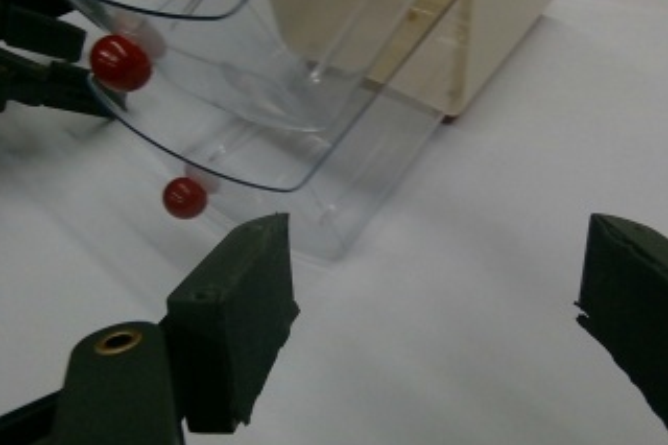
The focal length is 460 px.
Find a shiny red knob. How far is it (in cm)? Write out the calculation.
Pixel: (120, 59)
Edge pixels: (101, 82), (136, 47)
Size in pixels = √((136 - 101)² + (82 - 47)²) = 49 px
Real size ≈ 1.6 cm
Depth = focal length × real size / size in pixels = 460 × 1.6 / 49 = 15.0 cm
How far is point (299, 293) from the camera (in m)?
0.191
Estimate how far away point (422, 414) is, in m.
0.159
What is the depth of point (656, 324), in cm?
7.6
